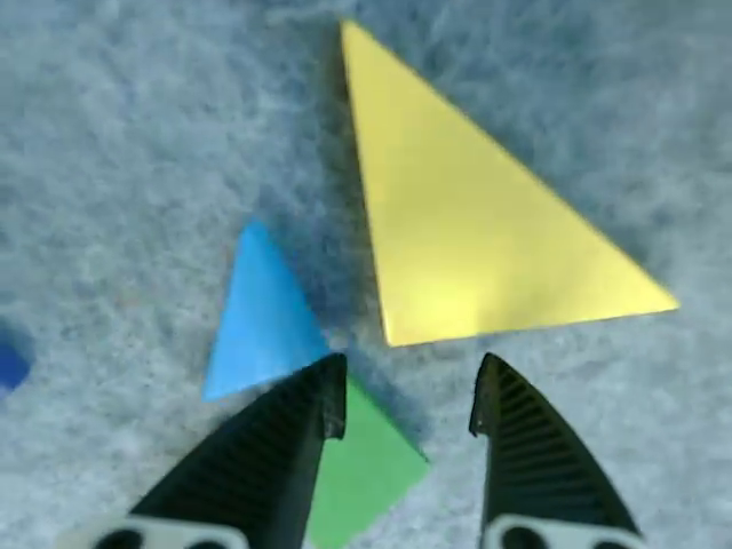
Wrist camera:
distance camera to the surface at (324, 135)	10.9 cm
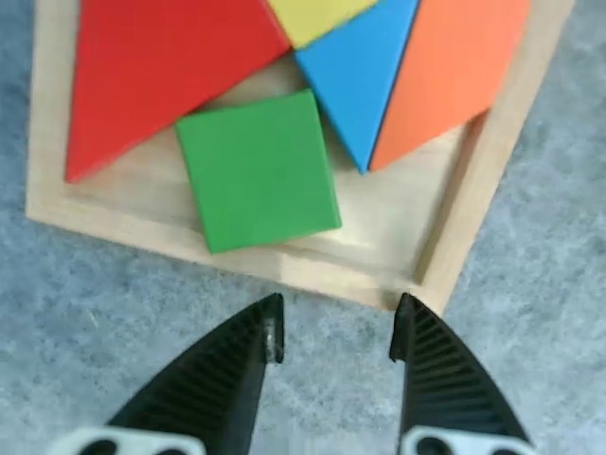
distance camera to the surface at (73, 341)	13.8 cm
